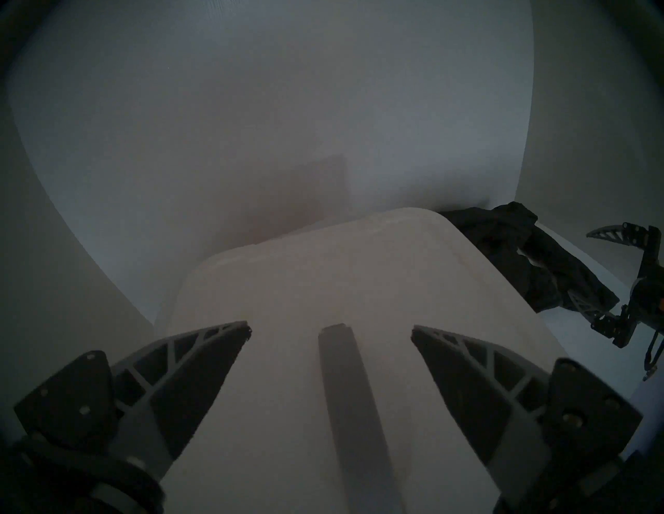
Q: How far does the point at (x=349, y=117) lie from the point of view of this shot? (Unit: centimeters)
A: approximately 40.2 centimeters
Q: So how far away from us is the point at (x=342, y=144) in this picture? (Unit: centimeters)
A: approximately 42.6 centimeters
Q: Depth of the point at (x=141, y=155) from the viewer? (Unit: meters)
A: approximately 0.331 meters
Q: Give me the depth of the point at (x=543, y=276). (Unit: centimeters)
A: approximately 41.9 centimeters
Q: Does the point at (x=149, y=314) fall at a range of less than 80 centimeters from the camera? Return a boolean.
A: true
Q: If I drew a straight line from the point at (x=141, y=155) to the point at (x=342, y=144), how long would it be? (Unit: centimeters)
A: approximately 31.7 centimeters
